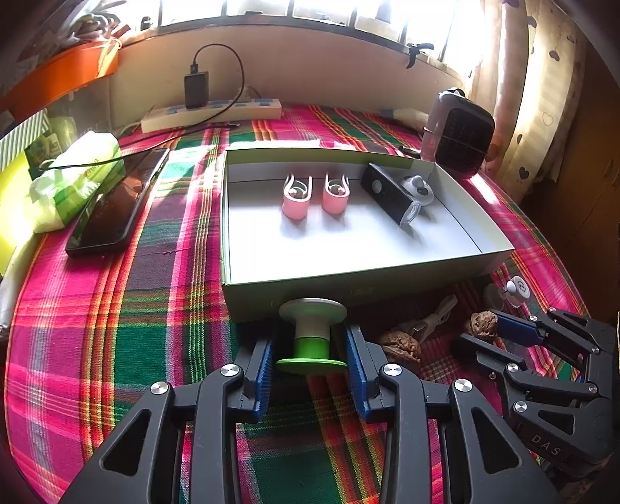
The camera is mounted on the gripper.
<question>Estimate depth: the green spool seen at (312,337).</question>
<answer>10.3 cm</answer>
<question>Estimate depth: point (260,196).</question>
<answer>19.9 cm</answer>
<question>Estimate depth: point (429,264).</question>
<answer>12.8 cm</answer>
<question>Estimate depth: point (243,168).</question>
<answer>20.1 cm</answer>
